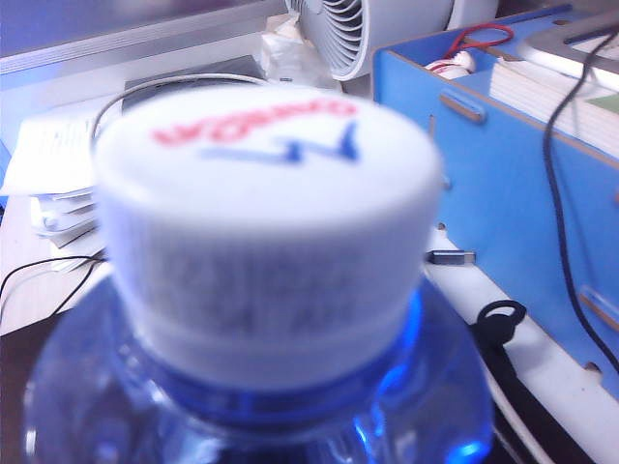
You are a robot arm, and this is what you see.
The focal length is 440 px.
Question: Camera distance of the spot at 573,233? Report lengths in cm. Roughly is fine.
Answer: 23

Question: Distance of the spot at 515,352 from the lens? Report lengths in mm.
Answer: 256

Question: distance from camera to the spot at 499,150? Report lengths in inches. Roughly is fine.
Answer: 10

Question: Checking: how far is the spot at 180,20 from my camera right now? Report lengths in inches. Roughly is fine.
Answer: 23

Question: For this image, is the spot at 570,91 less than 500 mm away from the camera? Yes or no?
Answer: Yes.

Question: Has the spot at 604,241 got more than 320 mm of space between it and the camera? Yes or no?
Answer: No.

